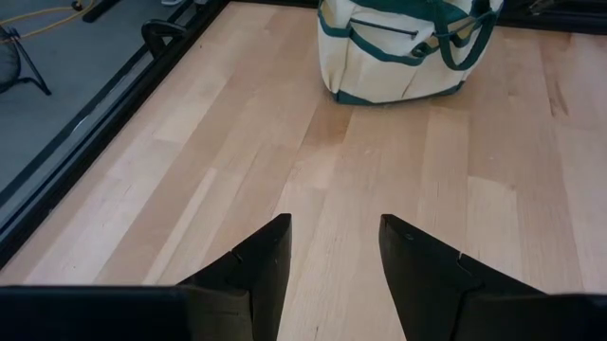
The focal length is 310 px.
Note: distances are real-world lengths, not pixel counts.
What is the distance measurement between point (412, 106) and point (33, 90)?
7.825 feet

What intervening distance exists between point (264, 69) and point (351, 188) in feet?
0.784

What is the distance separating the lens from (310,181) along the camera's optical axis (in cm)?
33.7

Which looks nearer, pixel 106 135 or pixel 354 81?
pixel 354 81

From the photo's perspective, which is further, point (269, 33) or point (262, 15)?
point (262, 15)

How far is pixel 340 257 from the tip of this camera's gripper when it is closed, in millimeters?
189

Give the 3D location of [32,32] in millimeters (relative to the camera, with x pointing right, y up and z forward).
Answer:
(-2021, 1044, 2250)

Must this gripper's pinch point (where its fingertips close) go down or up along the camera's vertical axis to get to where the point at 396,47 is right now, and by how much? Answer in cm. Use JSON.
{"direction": "up", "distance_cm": 14.7}

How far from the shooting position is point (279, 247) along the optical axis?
0.078 m

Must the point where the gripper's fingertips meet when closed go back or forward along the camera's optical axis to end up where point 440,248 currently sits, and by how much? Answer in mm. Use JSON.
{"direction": "back", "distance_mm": 32}

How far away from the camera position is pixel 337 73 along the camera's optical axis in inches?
14.23

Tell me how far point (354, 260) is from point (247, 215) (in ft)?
0.385

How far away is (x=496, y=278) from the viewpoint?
0.062 m

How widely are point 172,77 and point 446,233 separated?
1.400 feet

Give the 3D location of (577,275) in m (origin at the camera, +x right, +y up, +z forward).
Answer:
(0.236, -0.089, 0.265)

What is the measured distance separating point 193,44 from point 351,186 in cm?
37.1

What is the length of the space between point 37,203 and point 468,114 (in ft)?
1.652

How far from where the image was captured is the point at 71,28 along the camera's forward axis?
2263 mm

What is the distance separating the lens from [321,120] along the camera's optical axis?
38.8cm

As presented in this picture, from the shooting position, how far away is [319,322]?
25.7 centimetres

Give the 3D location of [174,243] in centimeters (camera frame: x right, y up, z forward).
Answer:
(-13.2, -7.0, 30.5)

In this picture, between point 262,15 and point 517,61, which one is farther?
point 262,15

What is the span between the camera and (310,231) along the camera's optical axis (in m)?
0.304

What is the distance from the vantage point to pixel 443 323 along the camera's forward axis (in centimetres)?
6.5

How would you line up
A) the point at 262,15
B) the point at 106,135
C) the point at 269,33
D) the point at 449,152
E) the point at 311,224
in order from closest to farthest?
the point at 311,224
the point at 449,152
the point at 106,135
the point at 269,33
the point at 262,15

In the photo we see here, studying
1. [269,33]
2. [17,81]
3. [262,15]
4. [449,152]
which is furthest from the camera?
[17,81]

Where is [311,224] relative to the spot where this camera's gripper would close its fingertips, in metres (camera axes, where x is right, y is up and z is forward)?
(-0.005, -0.032, 0.199)
